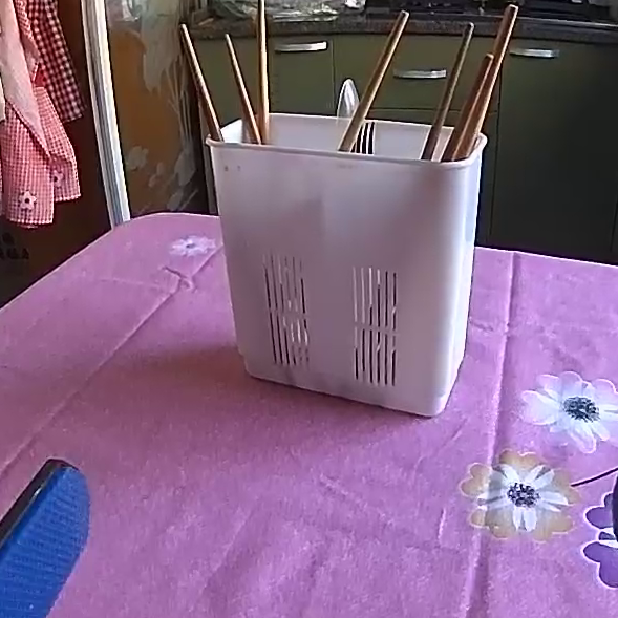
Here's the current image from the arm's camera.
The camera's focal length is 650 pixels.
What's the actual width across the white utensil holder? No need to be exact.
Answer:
~139 mm
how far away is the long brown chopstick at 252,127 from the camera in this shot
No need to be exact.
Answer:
~369 mm
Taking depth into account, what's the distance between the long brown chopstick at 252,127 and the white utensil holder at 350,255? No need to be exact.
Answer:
~102 mm
